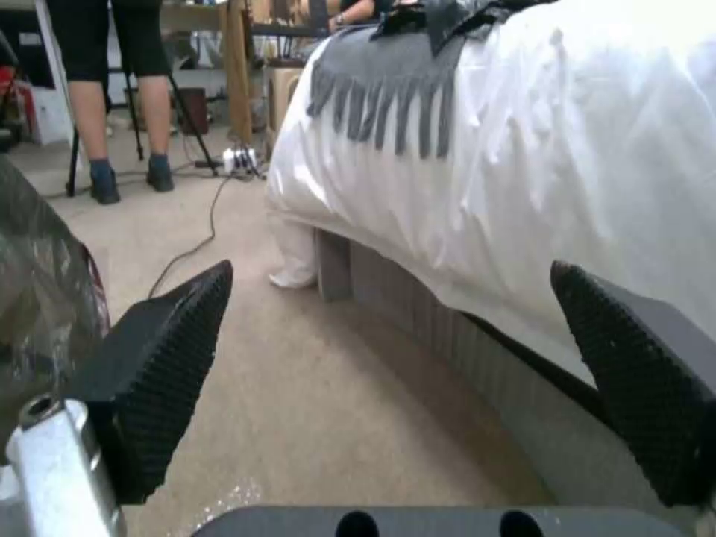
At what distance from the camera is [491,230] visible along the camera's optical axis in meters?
0.468

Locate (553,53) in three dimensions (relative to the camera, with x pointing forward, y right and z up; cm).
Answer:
(40.0, 21.4, 17.7)

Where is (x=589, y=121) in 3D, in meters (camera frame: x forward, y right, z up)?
(0.370, 0.234, 0.111)

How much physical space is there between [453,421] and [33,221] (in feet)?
2.191

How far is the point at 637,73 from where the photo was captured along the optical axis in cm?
34.0

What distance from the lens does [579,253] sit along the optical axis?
384 mm

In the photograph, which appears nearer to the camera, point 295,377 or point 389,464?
point 389,464

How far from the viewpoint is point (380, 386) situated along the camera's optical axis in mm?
790

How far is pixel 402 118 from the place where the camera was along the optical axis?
0.601 meters

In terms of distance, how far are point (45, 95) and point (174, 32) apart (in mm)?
921

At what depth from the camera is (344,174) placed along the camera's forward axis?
0.763 m

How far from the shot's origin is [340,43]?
77.5cm

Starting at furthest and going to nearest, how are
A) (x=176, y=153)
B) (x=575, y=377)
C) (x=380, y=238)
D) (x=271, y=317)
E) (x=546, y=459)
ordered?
1. (x=176, y=153)
2. (x=271, y=317)
3. (x=380, y=238)
4. (x=546, y=459)
5. (x=575, y=377)

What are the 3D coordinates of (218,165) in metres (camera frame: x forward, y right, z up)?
(2.185, -0.849, 0.455)

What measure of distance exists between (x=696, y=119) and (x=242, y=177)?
2001 mm

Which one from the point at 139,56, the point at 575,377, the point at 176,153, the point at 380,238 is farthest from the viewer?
the point at 176,153

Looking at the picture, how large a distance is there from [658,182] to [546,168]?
4.06 inches

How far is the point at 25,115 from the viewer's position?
255.9cm

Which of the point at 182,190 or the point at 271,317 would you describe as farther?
the point at 182,190

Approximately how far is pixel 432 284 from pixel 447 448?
0.787 feet

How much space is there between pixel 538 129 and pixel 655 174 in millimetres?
118

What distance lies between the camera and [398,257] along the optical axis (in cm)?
69.6
